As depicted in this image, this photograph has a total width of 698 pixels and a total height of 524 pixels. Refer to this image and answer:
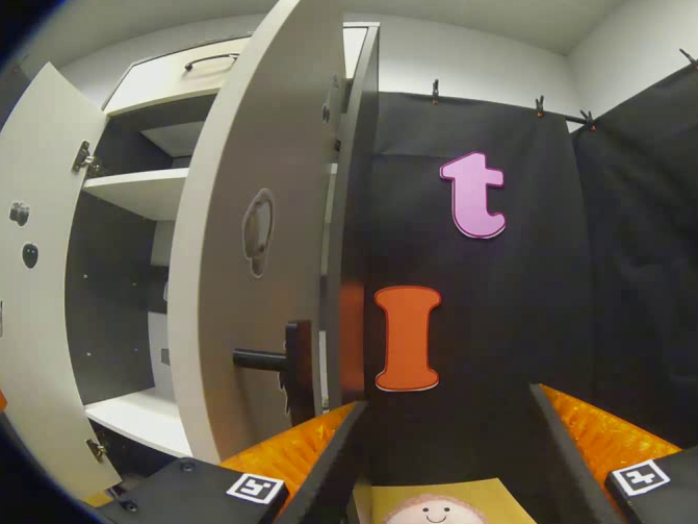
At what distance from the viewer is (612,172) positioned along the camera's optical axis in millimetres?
712

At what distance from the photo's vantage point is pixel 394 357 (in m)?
0.783

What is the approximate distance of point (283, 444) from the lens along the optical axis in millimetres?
110

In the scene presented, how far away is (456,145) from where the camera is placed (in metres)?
0.855

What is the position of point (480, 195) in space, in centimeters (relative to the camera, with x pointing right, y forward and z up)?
(34.4, 81.9, 20.5)

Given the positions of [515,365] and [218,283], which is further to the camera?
[515,365]

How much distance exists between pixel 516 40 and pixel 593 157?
4.918ft

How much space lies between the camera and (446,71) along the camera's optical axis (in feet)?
4.615

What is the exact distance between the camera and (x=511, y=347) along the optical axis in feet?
2.516

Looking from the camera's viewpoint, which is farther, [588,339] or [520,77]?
[520,77]

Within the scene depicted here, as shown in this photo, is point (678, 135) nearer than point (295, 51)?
No

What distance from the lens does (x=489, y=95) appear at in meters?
1.379

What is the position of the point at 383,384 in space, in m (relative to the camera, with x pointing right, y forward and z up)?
(0.071, 0.779, -0.348)

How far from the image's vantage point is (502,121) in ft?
2.857

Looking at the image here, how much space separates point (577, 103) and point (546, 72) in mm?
300

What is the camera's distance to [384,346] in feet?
2.587

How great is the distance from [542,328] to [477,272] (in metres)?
0.258

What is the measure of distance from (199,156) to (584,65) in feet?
7.134

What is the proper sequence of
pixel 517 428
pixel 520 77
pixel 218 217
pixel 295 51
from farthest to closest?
pixel 520 77, pixel 517 428, pixel 295 51, pixel 218 217

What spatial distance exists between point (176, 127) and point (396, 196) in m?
0.572

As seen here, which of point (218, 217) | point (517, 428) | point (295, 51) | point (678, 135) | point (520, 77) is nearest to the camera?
point (218, 217)

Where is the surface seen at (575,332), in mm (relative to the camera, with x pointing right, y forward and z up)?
(620, 750, -236)

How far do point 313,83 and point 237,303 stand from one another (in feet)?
0.720
